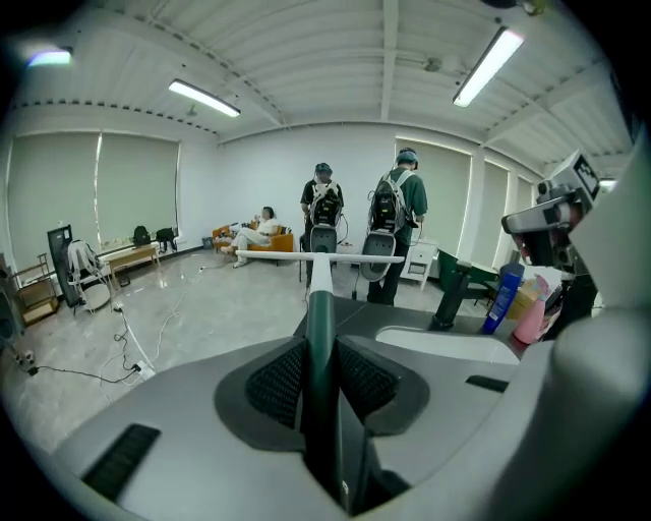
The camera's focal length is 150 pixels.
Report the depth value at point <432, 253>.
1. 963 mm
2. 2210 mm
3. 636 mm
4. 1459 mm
2

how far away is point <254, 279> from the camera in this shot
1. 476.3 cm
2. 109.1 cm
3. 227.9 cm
3

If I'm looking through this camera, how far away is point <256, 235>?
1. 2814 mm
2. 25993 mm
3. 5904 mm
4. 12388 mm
1

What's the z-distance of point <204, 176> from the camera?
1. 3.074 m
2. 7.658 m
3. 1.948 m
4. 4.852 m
1

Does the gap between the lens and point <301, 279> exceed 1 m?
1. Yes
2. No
1

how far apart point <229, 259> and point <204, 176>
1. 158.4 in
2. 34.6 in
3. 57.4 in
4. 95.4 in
4

